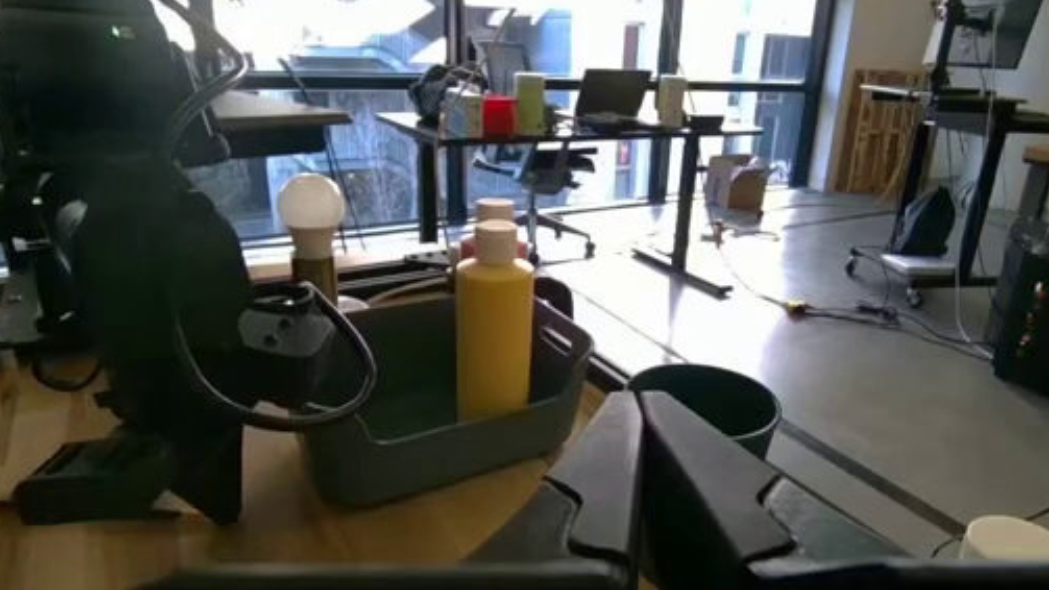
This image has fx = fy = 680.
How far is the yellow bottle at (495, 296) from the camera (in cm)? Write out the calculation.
Actual span ≈ 13.0 cm
Edges: (495, 219), (495, 413)
Span in pixels = 413 - 219 = 194 px
Depth = focal length * actual span / span in pixels = 680 * 13.0 / 194 = 45.6 cm
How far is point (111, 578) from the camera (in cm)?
35.4
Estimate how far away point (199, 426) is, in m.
0.343
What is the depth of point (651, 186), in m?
4.417
